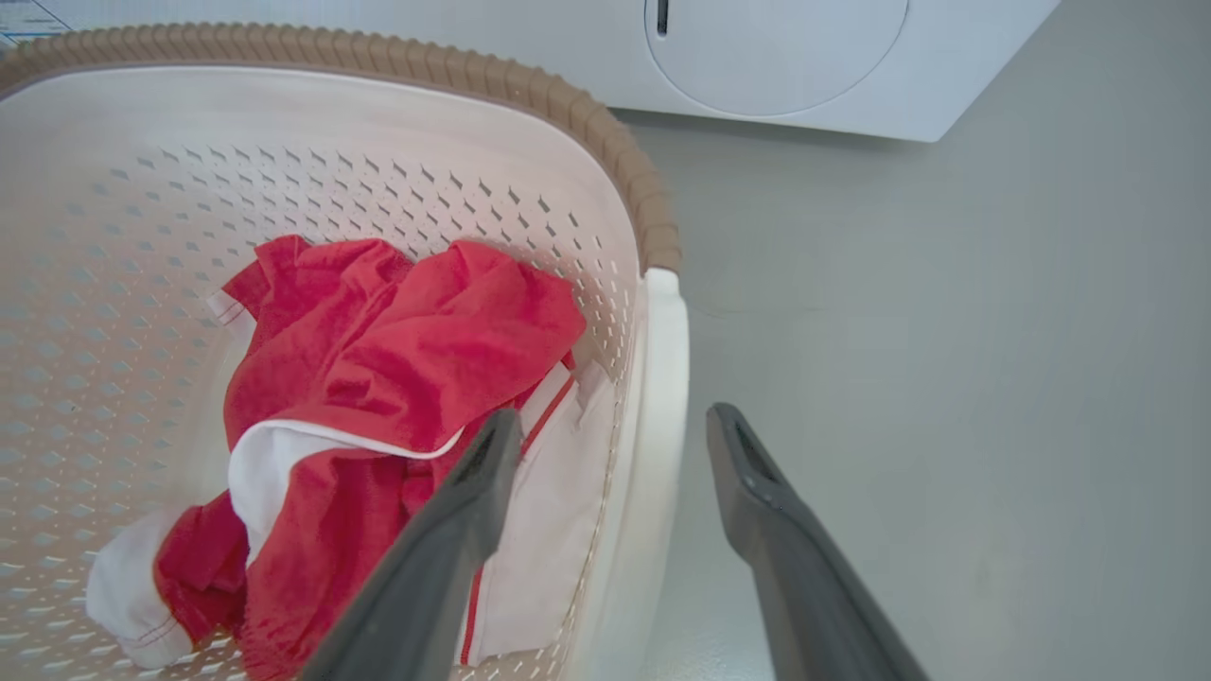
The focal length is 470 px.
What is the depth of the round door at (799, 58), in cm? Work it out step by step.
Actual size ≈ 9.3 cm
Endpoints: (654, 58), (882, 58)
Apparent size = 882 − 654 = 228 px
Distance = focal length × actual size / apparent size = 470 × 9.3 / 228 = 19.2 cm
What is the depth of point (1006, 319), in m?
0.24
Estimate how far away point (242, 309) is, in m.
0.26
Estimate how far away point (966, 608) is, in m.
0.22
